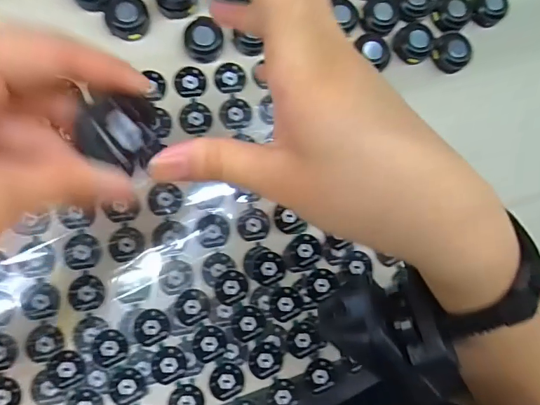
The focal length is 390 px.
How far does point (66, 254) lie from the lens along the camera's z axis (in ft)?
0.856

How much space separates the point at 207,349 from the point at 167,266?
62mm

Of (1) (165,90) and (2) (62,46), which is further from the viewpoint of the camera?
(1) (165,90)

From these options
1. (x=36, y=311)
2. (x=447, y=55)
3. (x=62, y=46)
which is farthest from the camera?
(x=447, y=55)

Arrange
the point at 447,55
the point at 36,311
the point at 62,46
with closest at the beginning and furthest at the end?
1. the point at 62,46
2. the point at 36,311
3. the point at 447,55

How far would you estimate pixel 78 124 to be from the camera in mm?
136

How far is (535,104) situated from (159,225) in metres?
0.311

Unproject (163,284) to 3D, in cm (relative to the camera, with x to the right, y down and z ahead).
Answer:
(-7.2, 5.6, 26.7)

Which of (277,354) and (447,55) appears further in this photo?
(447,55)

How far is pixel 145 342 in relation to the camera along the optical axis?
0.261 meters

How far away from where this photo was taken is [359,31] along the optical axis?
30.4 cm

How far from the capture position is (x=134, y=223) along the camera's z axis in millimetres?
270

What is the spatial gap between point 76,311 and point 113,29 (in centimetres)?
19.6

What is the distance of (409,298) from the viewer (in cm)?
16.8

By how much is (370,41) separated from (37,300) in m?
0.295

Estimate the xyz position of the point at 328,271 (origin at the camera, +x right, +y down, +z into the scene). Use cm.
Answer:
(4.2, 5.0, 28.5)

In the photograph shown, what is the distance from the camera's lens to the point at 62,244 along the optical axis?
0.856 feet

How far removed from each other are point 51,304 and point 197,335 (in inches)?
3.83

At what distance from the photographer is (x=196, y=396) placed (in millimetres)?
261

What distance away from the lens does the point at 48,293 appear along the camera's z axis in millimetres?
258

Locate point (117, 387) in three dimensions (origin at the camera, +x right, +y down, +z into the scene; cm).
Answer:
(-9.9, 12.0, 25.5)

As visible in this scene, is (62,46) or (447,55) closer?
(62,46)
